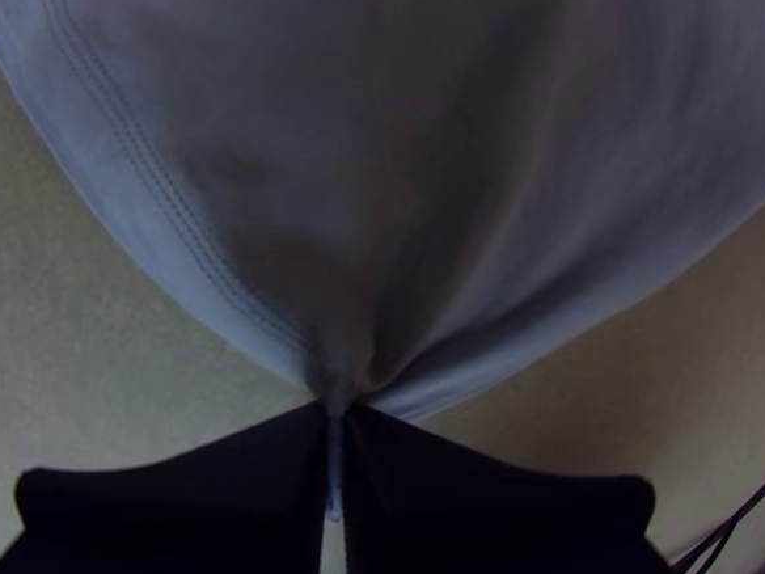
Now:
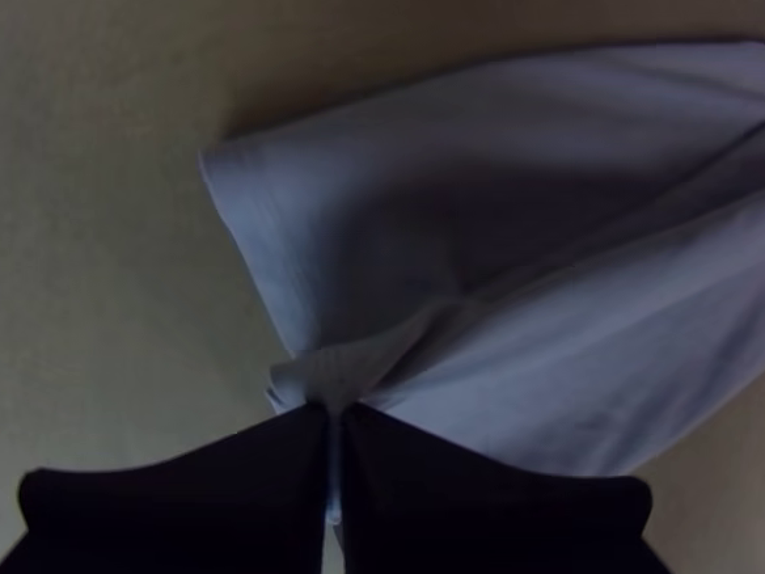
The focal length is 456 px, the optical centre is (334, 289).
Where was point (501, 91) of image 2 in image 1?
out of view
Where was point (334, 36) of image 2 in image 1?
out of view
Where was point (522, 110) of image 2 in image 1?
out of view
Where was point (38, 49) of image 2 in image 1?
out of view
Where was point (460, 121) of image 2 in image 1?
out of view
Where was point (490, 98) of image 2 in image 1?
out of view
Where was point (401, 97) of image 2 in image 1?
out of view
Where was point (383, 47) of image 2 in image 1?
out of view
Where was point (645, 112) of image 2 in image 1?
out of view
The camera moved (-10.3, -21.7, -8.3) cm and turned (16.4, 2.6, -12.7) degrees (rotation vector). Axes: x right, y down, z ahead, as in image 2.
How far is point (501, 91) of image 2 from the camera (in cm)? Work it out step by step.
In image 1: out of view, so can't triangulate
Depth ~ 16.4 cm
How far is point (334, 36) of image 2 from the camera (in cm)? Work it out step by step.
In image 1: out of view, so can't triangulate
Depth ~ 17.4 cm
